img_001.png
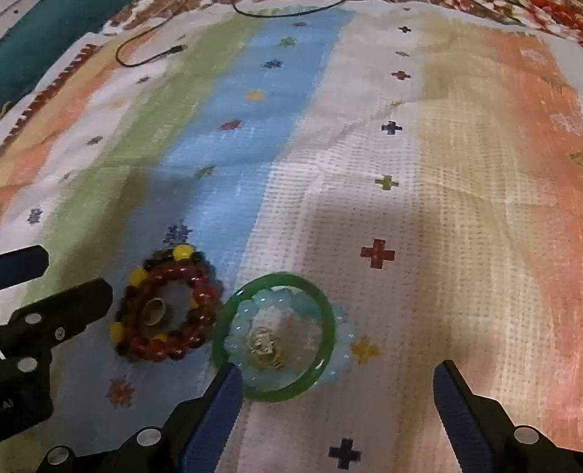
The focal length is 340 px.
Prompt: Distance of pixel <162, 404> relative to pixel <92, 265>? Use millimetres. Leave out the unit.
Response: 130

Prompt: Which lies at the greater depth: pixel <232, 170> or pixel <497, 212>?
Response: pixel <232, 170>

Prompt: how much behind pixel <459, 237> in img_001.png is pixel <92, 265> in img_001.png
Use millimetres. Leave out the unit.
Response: 43

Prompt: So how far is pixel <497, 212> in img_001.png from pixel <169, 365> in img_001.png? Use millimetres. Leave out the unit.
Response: 236

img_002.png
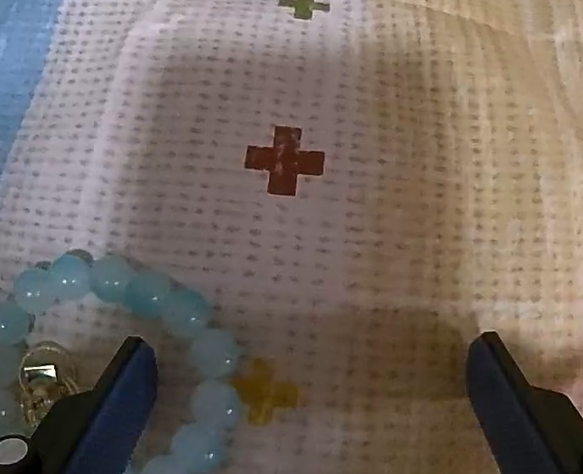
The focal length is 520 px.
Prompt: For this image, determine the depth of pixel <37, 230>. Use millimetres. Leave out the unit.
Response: 131

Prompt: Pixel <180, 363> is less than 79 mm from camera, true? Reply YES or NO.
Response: NO

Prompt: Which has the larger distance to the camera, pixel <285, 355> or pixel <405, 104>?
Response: pixel <405, 104>

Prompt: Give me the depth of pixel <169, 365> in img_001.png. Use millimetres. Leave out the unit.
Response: 189

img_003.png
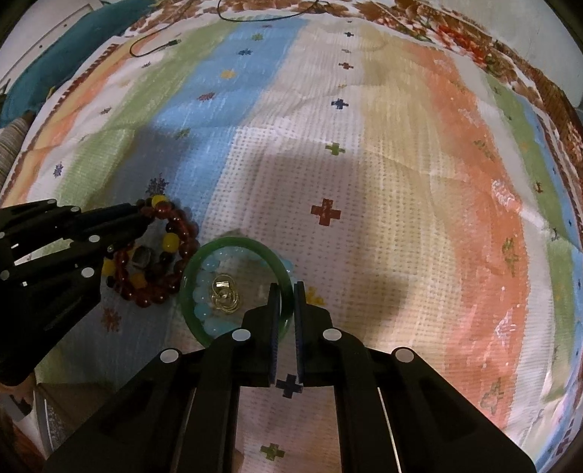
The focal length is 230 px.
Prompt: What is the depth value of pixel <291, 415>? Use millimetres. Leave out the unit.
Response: 112

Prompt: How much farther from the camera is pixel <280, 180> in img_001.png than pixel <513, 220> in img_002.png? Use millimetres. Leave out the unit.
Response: 121

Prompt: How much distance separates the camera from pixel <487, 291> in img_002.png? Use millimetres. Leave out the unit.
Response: 122

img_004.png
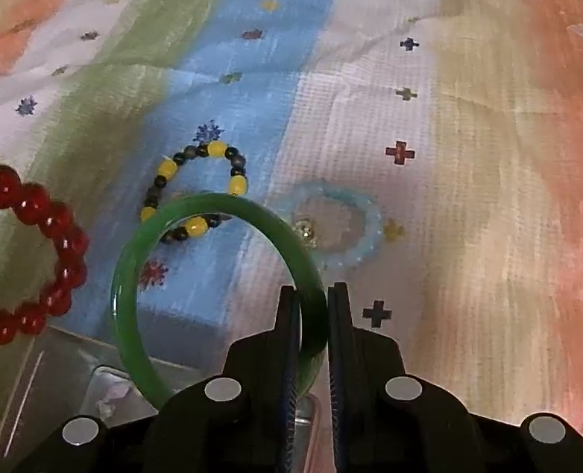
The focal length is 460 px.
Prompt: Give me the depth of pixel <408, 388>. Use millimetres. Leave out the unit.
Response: 79

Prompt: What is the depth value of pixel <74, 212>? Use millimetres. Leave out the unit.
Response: 310

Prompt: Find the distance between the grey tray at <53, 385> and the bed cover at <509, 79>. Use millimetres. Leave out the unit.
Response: 387

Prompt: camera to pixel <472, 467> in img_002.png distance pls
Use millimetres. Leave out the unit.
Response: 108

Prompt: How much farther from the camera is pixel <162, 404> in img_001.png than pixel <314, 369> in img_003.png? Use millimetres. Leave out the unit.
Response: 109

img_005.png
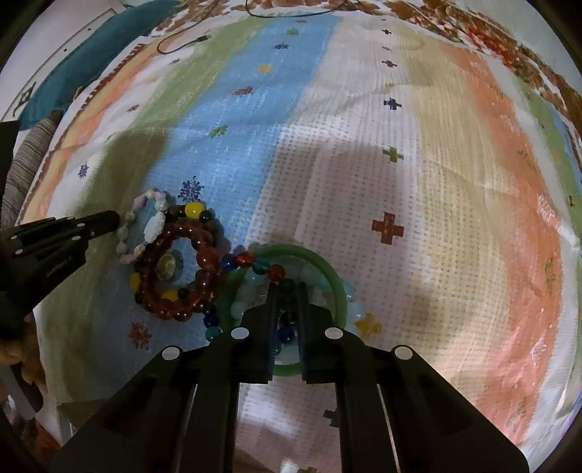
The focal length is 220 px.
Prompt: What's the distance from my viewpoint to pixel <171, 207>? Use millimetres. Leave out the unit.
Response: 153

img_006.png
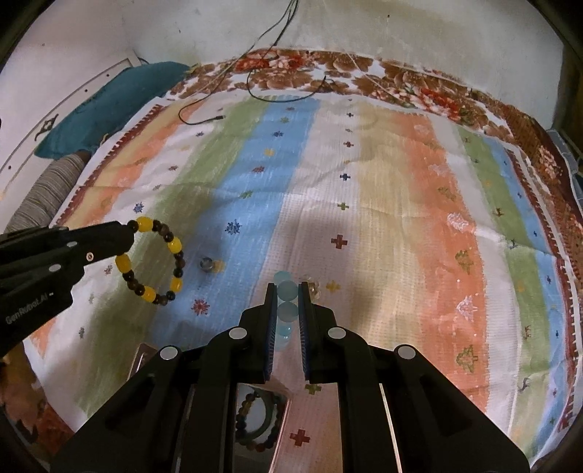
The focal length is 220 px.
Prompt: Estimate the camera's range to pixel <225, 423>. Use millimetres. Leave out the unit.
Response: 41

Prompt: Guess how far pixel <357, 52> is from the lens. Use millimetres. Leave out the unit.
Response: 585

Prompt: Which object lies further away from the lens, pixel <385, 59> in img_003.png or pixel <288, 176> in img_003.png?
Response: pixel <385, 59> in img_003.png

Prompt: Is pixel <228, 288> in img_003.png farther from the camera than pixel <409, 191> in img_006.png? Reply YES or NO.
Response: NO

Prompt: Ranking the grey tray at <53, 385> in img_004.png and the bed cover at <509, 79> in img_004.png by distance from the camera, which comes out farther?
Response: bed cover

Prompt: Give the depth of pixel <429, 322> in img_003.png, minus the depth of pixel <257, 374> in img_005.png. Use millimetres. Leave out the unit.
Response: 67

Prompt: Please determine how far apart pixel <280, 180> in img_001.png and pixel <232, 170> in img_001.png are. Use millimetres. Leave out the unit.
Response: 43

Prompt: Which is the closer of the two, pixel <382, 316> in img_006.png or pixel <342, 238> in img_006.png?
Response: pixel <382, 316> in img_006.png

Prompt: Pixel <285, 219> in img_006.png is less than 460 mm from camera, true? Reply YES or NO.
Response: YES

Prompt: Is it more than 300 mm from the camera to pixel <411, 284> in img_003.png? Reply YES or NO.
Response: NO

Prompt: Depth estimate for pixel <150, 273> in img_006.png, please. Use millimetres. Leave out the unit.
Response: 260

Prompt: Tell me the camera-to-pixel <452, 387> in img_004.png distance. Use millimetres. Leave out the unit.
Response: 230

